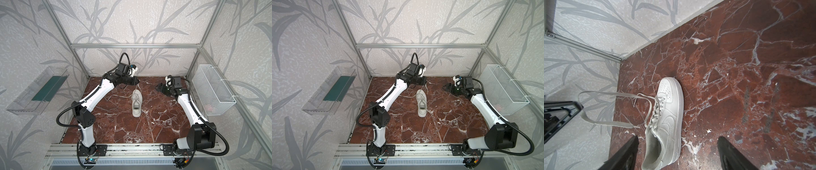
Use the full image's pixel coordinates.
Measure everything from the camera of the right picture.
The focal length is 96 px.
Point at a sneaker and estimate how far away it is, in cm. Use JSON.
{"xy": [669, 114], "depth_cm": 31.4}
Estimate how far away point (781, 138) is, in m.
0.198
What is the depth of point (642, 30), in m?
0.520
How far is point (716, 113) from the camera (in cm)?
28.1
